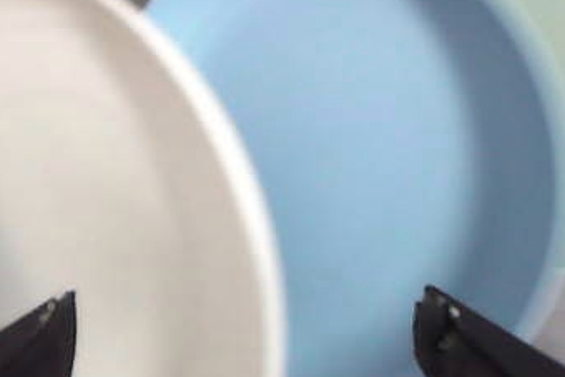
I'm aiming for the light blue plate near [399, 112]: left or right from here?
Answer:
right
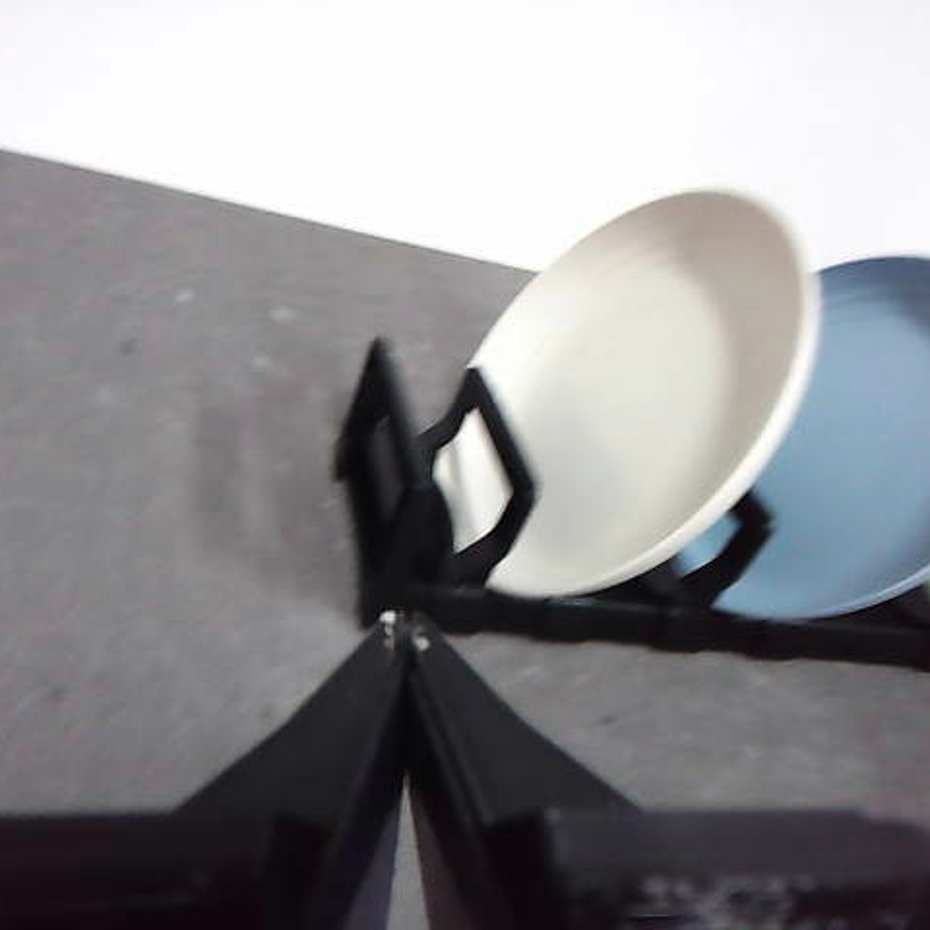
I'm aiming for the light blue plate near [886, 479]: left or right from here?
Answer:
right
